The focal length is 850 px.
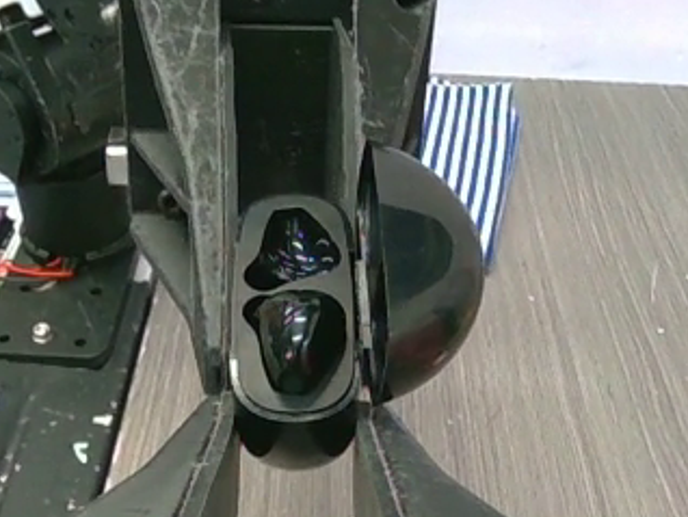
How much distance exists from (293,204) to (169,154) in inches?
2.15

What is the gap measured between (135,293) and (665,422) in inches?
11.45

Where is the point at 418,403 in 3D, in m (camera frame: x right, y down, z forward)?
(0.037, 0.074, 0.428)

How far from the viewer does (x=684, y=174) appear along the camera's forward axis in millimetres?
604

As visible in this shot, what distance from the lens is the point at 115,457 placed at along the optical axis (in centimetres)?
39.3

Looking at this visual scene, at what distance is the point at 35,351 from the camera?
0.43 metres

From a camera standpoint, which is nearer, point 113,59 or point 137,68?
point 137,68

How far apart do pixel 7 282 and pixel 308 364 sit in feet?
1.27

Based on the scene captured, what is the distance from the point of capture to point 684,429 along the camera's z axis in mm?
425

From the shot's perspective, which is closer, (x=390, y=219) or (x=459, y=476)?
(x=390, y=219)

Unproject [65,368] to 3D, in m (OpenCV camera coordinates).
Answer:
(-0.144, 0.057, 0.431)

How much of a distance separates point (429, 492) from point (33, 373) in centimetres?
37.1

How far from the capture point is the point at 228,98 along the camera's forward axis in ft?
0.54

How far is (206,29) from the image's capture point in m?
0.17

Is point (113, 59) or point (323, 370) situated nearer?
point (323, 370)

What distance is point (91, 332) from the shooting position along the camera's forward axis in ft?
1.45

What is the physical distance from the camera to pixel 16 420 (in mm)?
403
